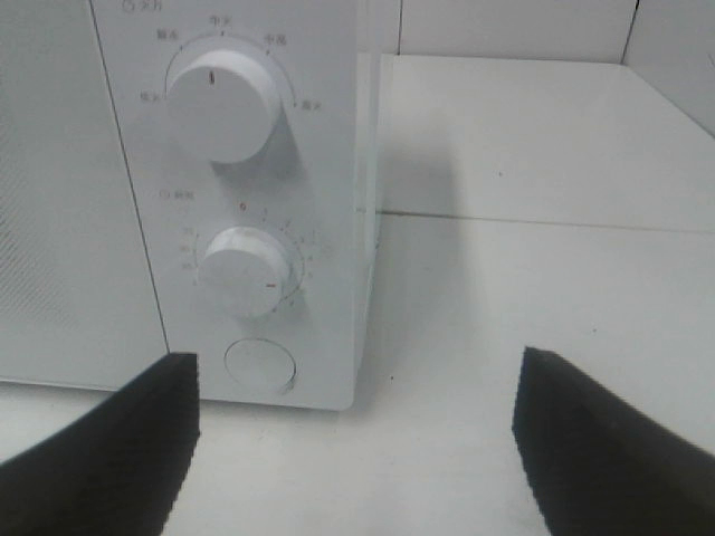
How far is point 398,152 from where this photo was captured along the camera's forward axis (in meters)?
0.638

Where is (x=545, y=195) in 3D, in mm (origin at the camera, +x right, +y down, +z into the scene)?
(187, -50, 555)

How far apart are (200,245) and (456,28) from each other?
2.831 ft

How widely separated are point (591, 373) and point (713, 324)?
0.388ft

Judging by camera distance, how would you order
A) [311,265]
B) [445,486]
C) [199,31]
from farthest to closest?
1. [445,486]
2. [311,265]
3. [199,31]

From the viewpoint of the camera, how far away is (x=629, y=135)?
712 mm

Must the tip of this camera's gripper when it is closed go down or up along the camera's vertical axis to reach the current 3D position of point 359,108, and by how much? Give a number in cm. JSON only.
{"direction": "up", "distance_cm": 8.3}

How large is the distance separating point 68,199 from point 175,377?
167 mm

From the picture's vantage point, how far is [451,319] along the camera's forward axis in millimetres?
387

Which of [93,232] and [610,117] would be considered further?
[610,117]

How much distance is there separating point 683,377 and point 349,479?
22.0cm

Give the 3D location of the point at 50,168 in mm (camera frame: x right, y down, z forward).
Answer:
(-126, -32, 231)

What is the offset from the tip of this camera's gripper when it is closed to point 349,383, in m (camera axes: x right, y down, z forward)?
(-0.004, 0.038, 0.161)

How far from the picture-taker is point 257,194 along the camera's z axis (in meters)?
0.226

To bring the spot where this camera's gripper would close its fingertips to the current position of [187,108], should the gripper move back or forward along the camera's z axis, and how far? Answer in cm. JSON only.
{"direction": "forward", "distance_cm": 7.2}

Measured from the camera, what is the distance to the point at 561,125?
0.737 metres

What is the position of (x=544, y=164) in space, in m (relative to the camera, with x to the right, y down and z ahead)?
(0.208, -0.091, 0.622)

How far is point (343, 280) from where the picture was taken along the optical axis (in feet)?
0.806

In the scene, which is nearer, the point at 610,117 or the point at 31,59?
the point at 31,59

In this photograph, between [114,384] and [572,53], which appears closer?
[114,384]

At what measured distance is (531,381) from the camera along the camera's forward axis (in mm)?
112

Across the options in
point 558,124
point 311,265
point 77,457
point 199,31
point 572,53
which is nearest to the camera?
point 77,457

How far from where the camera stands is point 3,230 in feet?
0.824

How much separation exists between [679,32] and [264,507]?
32.95 inches

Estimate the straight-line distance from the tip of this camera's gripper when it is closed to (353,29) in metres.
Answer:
0.126

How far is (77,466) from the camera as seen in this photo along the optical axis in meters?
0.074

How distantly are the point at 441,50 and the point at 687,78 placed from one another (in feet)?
1.316
